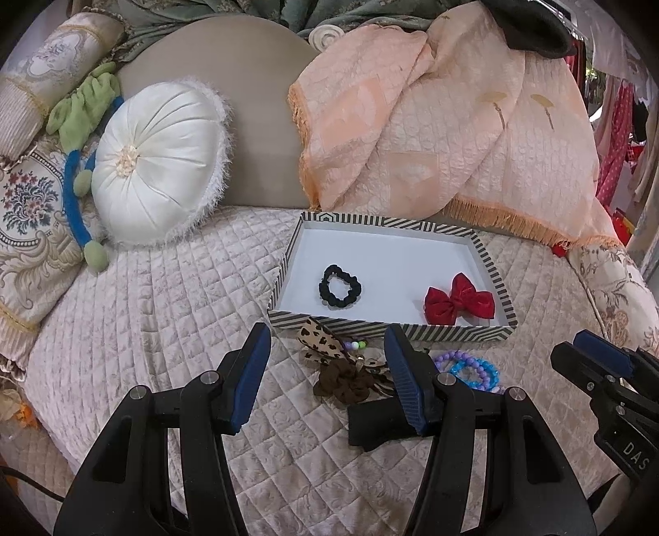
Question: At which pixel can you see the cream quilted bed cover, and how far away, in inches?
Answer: (x=165, y=313), 13 in

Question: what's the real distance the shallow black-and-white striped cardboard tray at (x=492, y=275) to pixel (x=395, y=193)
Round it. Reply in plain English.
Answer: Measured point to point, the shallow black-and-white striped cardboard tray at (x=492, y=275) and pixel (x=395, y=193) are 9 in apart.

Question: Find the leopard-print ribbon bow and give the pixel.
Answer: (x=319, y=339)

